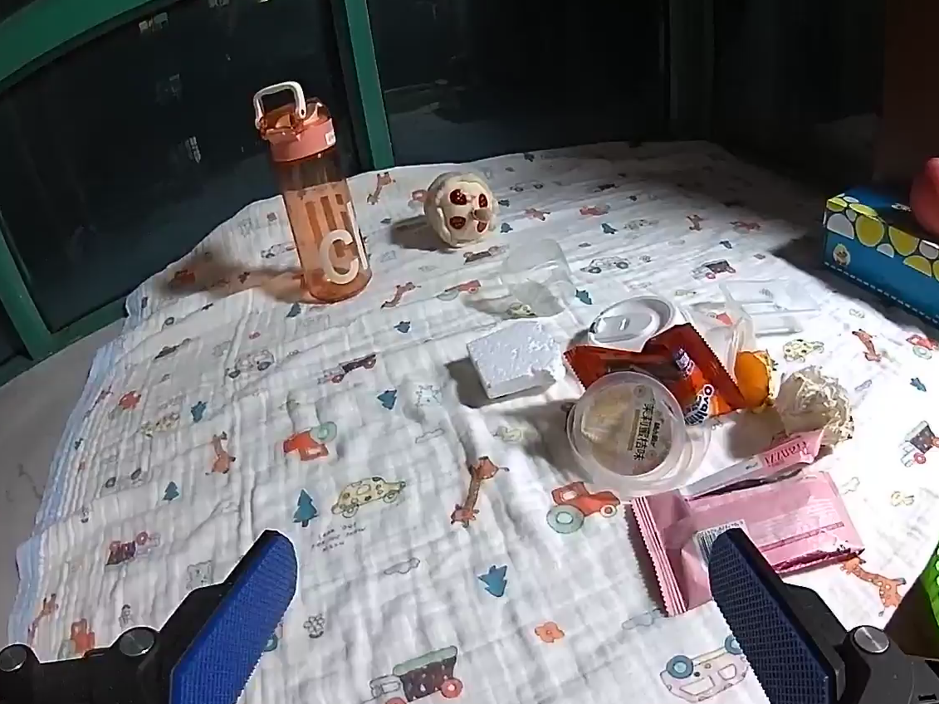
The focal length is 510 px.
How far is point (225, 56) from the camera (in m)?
0.509
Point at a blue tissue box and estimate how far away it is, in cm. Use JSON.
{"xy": [907, 270], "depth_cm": 38.4}
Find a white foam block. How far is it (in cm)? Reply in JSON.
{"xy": [515, 356], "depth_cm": 37.9}
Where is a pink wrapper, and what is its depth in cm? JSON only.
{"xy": [797, 521], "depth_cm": 24.3}
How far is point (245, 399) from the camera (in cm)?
41.5
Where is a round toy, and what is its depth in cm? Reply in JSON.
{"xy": [460, 202], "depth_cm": 54.9}
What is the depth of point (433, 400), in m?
0.389
